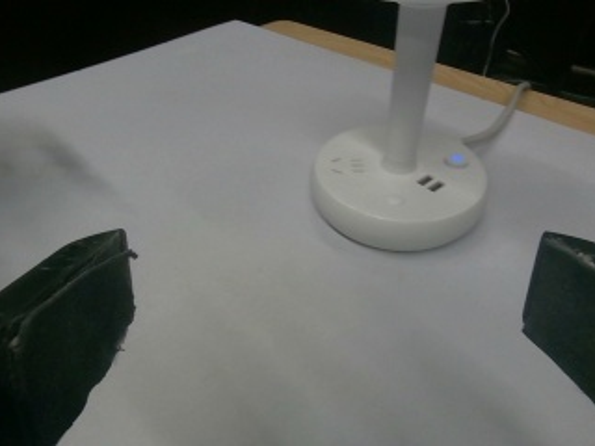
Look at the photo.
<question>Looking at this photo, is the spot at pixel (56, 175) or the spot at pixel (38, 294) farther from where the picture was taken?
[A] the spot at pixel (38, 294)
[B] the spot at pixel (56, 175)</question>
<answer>B</answer>
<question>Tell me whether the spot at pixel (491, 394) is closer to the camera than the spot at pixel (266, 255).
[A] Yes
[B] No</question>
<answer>A</answer>
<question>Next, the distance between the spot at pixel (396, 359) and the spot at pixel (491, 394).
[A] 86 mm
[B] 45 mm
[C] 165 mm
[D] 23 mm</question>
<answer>B</answer>
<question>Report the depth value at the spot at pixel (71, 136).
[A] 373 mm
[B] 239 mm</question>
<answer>A</answer>
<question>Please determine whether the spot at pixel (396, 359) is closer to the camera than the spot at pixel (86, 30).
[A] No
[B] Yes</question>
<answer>B</answer>
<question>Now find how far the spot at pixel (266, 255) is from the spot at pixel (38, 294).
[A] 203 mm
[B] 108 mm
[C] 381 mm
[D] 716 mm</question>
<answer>A</answer>
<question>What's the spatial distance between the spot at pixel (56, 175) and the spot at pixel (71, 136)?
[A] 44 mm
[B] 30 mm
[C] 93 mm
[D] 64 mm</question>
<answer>D</answer>
